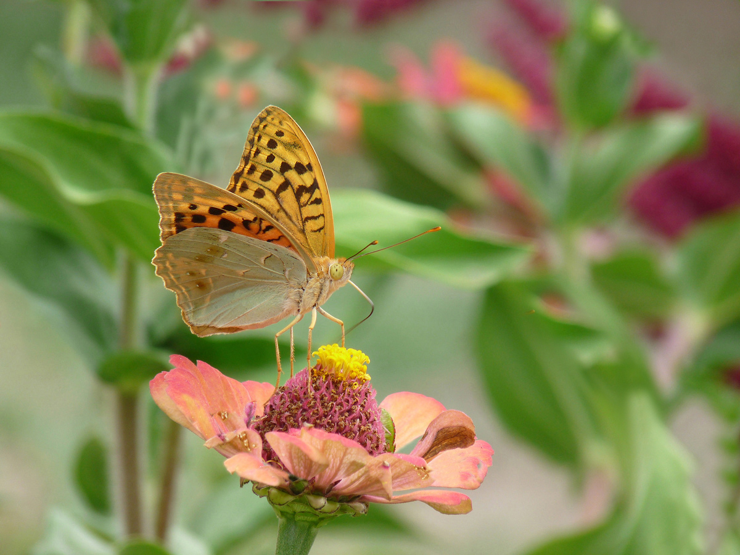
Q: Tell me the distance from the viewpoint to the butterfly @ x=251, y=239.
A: The z-distance from the camera to the butterfly @ x=251, y=239 is 6.3in.
